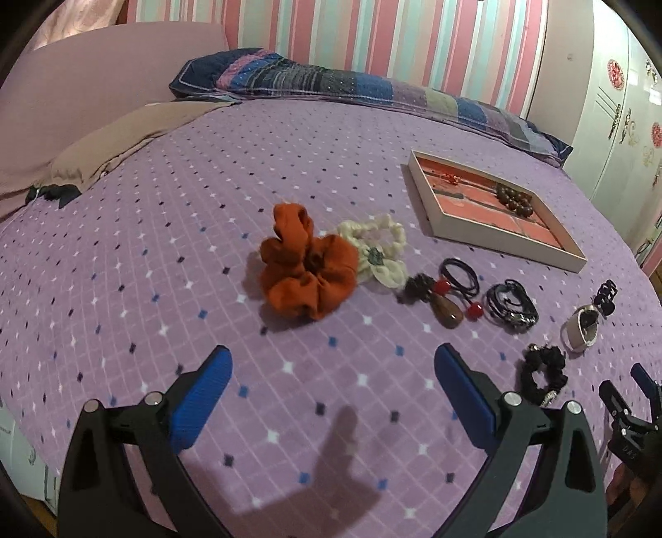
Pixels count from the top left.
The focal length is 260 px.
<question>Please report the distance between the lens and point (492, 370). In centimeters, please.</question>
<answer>17.9 cm.</answer>
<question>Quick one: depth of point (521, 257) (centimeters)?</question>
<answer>29.8 cm.</answer>
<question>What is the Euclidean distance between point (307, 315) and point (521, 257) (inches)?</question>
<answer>12.5 in.</answer>
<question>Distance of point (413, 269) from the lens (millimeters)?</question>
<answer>257 mm.</answer>
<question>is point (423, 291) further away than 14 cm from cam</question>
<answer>Yep.</answer>
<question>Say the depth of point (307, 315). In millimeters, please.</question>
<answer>197 mm.</answer>
